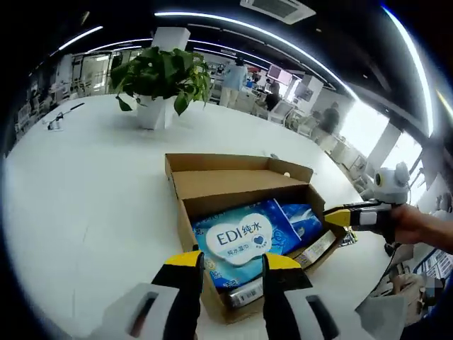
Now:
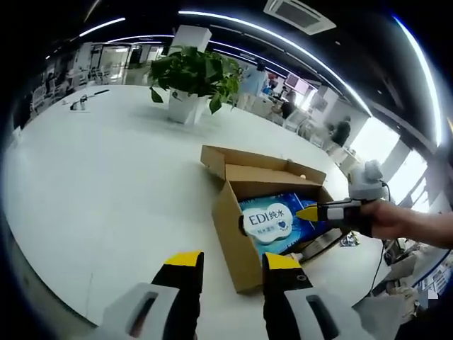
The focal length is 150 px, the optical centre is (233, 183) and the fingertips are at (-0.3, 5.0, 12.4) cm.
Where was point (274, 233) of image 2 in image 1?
[248, 252]
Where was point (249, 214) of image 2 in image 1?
[217, 232]
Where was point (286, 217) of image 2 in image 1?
[264, 230]
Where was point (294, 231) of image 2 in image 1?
[274, 246]
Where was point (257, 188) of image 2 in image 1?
[224, 200]
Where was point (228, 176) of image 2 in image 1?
[181, 194]
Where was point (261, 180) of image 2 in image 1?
[226, 192]
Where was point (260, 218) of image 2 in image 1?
[231, 236]
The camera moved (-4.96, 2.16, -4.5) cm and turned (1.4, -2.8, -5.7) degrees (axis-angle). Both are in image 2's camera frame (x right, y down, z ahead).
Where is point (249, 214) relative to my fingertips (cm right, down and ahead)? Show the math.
In image 1: (217, 232)
Lens distortion: small
Without the rotation = (217, 232) rotated by (-1.4, 2.8, 5.7) degrees = (219, 234)
Disparity in x = 219 − 249 = -30 px
Pixels from centre = 219 − 233 = -14 px
Depth = (focal length × move right − pixels from centre × move ahead) / disparity = (150 × (-4.96) − (-14) × (-4.5)) / (-30) = (-744 − 63) / (-30) = -807 / (-30) = 26.9 cm
Right of the camera = (x − centre x) × depth / focal length = (249 − 233) × 26.9 / 150 = 2.9 cm
Down from the camera = (y − centre y) × depth / focal length = (214 − 183) × 26.9 / 150 = 5.6 cm
From the fingertips = (right, down, depth) − fingertips = (2.9, 5.6, 26.9) − (-0.3, 5.0, 12.4) = (3.2, 0.6, 14.5) cm
Between the fingers? no
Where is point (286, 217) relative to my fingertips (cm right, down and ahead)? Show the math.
In image 1: (264, 230)
Lens distortion: small
Without the rotation = (264, 230) rotated by (-1.4, 2.8, 5.7) degrees = (267, 238)
Disparity in y = 238 − 217 = 21 px
Pixels from centre = 238 − 183 = 55 px
Depth = (focal length × move down − pixels from centre × move ahead) / disparity = (150 × 2.16 − 55 × (-4.5)) / 21 = (324 − (-247.5)) / 21 = 571.5 / 21 = 27.2 cm
Right of the camera ≈ 10.4 cm
Down from the camera ≈ 6.5 cm
From the fingertips = (right, down, depth) − fingertips = (10.4, 6.5, 27.2) − (-0.3, 5.0, 12.4) = (10.7, 1.5, 14.8) cm
Between the fingers? no
